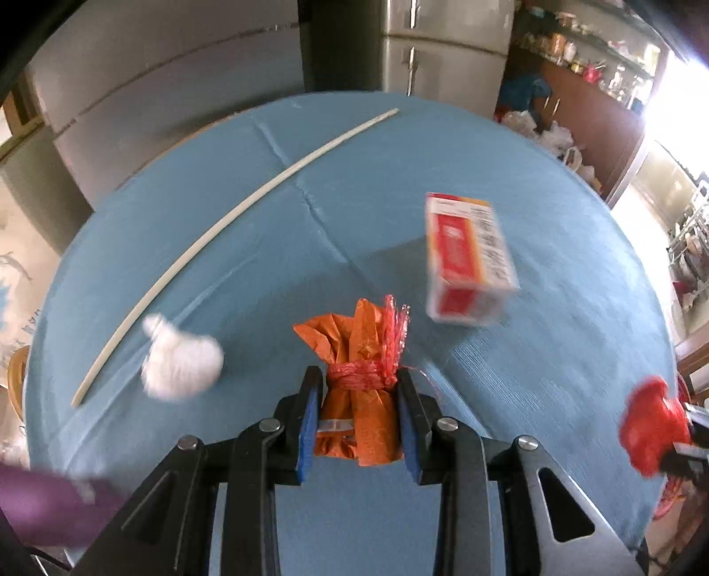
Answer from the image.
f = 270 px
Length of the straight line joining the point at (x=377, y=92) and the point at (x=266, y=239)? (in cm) 43.2 centimeters
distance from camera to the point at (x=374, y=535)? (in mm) 103 millimeters
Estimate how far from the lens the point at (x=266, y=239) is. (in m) 0.204 meters
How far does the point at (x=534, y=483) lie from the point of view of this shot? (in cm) 4.4 centimeters
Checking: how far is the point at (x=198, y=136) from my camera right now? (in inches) 13.4 inches
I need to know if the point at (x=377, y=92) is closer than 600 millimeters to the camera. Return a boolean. True
